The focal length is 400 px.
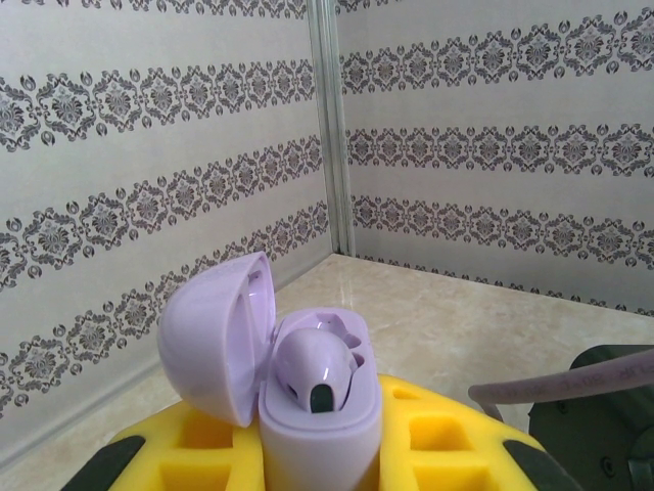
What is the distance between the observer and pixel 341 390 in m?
0.062

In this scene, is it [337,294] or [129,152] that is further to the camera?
[337,294]

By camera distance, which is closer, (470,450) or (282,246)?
(470,450)

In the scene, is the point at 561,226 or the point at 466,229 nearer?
the point at 561,226

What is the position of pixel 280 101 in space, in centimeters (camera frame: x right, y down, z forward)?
(-6.9, -25.4, 69.5)

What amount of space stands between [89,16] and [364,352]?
532 millimetres

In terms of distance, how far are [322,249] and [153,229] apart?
0.387 m

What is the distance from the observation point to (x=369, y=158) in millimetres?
779

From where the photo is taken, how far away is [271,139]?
0.691m

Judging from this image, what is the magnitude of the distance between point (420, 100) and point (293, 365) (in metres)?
0.692

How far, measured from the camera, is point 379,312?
2.002ft

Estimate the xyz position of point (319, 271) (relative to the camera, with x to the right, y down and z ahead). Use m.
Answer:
(-0.002, 0.043, 0.763)

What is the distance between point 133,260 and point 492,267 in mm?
579

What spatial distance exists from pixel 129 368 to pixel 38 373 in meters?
0.110

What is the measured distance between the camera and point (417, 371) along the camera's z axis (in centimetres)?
48.1

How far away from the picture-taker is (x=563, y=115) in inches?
22.05

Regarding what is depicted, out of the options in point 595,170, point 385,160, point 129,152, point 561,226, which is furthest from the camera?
point 385,160

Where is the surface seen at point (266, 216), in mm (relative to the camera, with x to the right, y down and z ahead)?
(-95, -57, 711)

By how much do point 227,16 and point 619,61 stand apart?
531 millimetres

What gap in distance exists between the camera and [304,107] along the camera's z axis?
0.742 metres

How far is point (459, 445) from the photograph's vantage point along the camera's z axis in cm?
6.5

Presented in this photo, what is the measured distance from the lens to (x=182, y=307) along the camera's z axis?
0.064 metres

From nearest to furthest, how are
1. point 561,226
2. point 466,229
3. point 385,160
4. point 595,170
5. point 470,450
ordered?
point 470,450 < point 595,170 < point 561,226 < point 466,229 < point 385,160
